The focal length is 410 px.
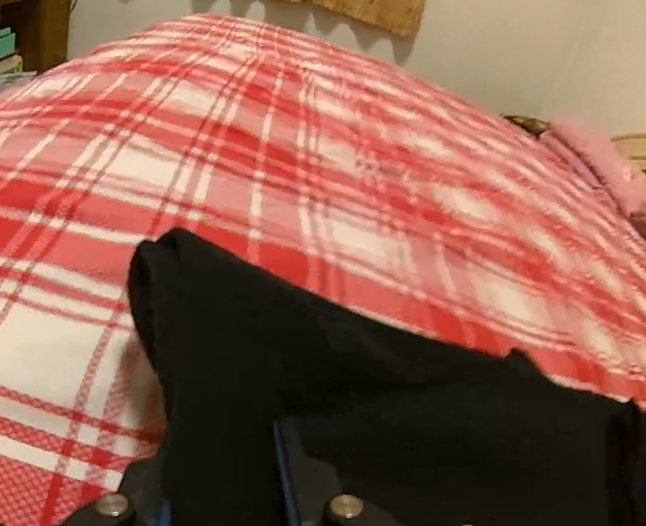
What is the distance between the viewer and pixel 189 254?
0.484ft

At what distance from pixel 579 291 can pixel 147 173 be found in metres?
0.499

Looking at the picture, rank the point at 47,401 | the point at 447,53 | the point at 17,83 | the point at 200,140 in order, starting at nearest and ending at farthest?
the point at 47,401 → the point at 200,140 → the point at 17,83 → the point at 447,53

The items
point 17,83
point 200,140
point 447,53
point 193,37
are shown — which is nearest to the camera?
point 200,140

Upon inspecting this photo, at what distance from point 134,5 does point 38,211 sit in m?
2.233

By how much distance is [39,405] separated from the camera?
0.360 feet

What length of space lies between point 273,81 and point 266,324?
0.473m

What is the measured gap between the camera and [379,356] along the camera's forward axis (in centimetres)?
18.6

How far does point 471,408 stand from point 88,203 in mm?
238

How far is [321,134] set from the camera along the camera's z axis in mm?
450

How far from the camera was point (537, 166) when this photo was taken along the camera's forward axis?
0.953 m

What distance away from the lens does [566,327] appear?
35.8 centimetres

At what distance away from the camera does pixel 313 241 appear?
10.72 inches

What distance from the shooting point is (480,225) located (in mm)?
437

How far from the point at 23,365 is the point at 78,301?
0.132 feet

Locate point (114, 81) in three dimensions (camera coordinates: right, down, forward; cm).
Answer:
(-20.2, -19.9, 35.5)

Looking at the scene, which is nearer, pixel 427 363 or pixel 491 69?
pixel 427 363

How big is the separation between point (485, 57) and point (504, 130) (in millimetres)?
1203

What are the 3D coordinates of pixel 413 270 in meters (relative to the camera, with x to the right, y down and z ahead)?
(0.069, 0.004, 0.307)

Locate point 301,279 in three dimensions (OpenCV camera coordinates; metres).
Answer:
(-0.012, 0.009, 0.233)

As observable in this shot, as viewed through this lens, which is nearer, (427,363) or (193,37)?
(427,363)

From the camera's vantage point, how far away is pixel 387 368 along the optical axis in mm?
183

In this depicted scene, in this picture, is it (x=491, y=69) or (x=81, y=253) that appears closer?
(x=81, y=253)
